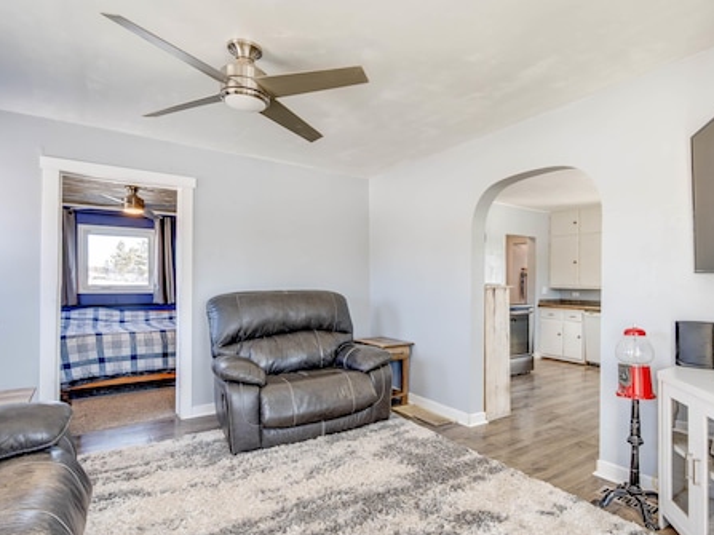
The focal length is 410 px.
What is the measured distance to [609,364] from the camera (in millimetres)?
2387

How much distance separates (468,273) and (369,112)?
1527 mm

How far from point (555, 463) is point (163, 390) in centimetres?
433

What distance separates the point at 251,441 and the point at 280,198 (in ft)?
8.20

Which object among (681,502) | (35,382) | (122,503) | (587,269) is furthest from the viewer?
(587,269)

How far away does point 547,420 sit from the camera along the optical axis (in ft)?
11.1

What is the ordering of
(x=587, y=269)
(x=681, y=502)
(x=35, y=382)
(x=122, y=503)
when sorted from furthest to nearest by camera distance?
(x=587, y=269) → (x=35, y=382) → (x=122, y=503) → (x=681, y=502)

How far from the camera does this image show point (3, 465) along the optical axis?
1.63 m

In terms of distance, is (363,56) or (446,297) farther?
(446,297)

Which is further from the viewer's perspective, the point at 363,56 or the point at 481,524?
the point at 363,56

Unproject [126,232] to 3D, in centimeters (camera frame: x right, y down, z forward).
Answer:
(-354, -53, 718)

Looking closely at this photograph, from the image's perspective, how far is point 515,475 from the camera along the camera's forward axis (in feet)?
7.77

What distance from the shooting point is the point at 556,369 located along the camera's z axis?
5461 mm

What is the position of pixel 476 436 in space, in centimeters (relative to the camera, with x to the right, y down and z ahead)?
(97, 135, 312)

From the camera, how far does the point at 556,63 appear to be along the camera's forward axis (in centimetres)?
224

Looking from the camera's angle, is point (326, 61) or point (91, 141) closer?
point (326, 61)

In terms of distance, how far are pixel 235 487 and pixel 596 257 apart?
18.6 feet

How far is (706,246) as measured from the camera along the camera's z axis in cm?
182

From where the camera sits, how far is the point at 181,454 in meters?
3.00

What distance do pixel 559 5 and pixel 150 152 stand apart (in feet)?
11.3

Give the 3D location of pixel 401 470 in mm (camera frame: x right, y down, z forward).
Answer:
(297, 1280, 2518)

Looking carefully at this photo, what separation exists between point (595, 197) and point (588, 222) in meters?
0.71

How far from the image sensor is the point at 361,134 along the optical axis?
3568 mm
